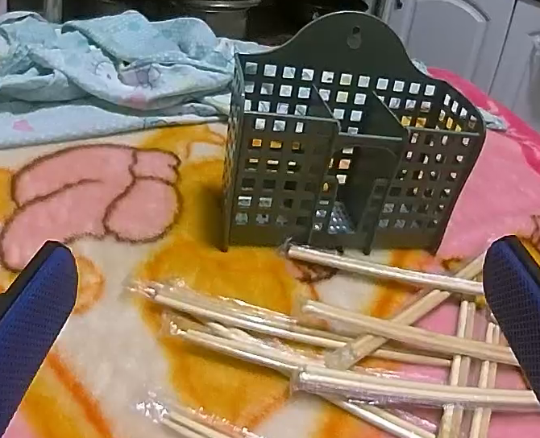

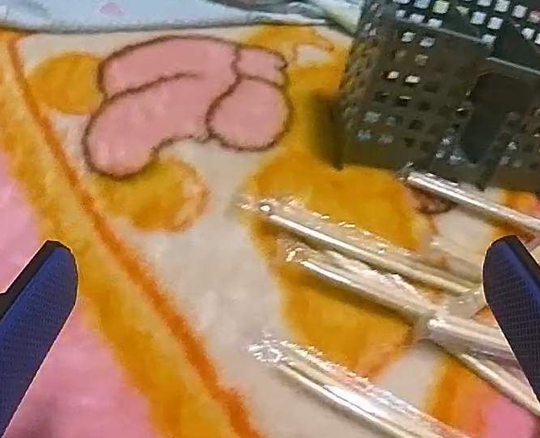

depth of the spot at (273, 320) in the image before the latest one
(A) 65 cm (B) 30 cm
(B)
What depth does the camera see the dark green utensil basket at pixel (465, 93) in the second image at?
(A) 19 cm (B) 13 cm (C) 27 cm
(C)
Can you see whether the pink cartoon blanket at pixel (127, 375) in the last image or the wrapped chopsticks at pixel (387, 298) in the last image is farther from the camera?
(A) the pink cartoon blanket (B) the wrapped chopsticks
(B)
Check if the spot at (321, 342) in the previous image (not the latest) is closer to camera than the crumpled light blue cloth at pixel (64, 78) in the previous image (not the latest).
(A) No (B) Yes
(B)
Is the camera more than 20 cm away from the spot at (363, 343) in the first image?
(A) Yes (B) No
(A)
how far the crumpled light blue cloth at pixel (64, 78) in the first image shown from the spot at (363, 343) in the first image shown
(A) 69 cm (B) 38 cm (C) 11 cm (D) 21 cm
(B)
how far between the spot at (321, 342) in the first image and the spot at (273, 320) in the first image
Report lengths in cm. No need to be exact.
3 cm.
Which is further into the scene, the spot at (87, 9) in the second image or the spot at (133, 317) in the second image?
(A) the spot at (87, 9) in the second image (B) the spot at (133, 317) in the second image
(A)
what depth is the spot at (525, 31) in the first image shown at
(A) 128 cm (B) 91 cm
(A)
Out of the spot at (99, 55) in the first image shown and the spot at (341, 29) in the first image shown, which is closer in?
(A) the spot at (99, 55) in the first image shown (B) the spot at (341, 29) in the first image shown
(B)
